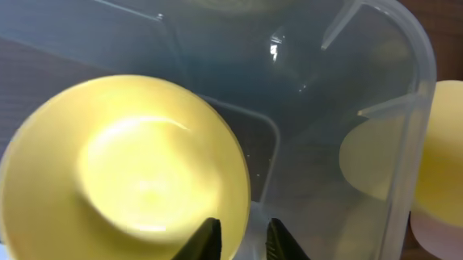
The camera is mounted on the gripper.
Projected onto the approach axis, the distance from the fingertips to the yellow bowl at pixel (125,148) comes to 6 cm.
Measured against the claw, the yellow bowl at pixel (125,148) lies left.
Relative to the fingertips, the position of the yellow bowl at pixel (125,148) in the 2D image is higher.
